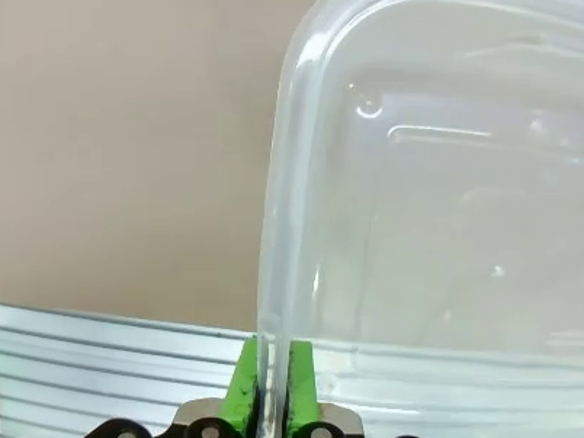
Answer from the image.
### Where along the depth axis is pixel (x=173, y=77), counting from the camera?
33.6 cm

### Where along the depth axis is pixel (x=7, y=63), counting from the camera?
32.2 cm

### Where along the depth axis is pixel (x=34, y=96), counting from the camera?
32.9 cm

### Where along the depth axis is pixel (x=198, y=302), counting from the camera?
36.8 cm

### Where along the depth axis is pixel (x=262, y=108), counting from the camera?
34.5 cm

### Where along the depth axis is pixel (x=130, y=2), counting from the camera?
32.3 cm

